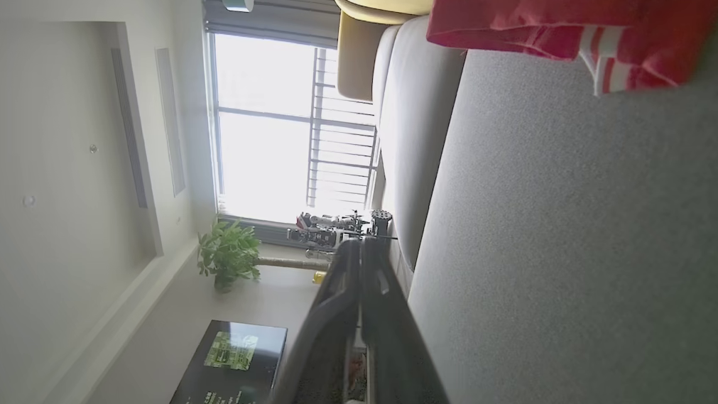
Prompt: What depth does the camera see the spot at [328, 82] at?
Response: 4023mm

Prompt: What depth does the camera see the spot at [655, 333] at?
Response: 136mm

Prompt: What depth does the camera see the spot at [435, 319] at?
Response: 370mm

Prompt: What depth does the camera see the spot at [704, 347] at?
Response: 118mm

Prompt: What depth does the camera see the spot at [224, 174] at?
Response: 4543mm

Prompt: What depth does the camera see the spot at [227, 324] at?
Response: 3261mm

